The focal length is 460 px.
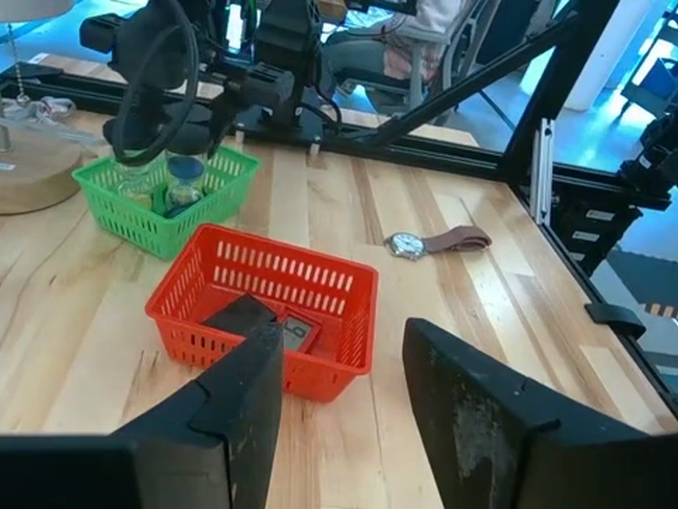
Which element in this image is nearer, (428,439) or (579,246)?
(428,439)

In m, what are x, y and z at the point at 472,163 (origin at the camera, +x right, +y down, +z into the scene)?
(0.204, -0.140, 0.721)

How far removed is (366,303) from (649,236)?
2.933m

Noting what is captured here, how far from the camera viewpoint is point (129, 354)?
1.061 feet

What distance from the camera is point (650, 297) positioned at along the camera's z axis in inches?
86.69

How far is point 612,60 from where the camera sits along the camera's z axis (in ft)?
13.160

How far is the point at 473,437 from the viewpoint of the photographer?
0.074 metres

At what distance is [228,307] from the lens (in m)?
0.360

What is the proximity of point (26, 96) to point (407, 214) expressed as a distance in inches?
20.61

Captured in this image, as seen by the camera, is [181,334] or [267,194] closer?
[181,334]

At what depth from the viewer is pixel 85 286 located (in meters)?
0.364

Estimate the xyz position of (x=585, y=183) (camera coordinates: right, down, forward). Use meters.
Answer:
(0.387, -0.112, 0.747)

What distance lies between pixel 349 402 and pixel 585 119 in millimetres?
4354

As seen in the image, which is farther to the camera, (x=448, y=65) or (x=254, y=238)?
(x=448, y=65)

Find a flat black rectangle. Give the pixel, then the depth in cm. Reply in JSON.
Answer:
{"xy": [252, 314], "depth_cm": 36.1}

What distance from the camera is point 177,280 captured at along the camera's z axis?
1.084 feet

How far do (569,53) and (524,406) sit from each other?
67.3 centimetres

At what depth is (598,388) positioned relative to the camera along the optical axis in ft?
1.369
